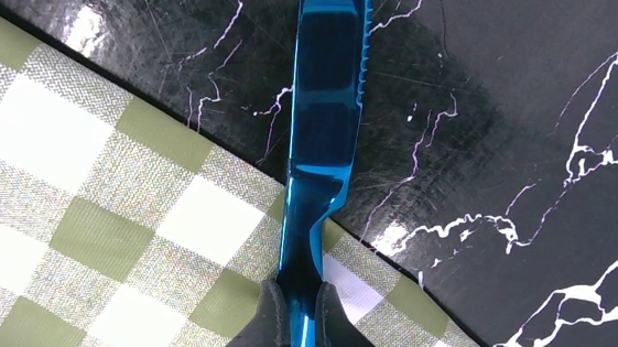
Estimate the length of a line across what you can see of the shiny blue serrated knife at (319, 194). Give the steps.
Actual span ≈ 1.8 cm
Edge pixels: (287, 192), (345, 197)
Apparent span = √((345 − 287)² + (197 − 192)²) = 58 px
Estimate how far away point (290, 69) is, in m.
0.123
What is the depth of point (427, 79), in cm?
12.7
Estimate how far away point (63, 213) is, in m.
0.129
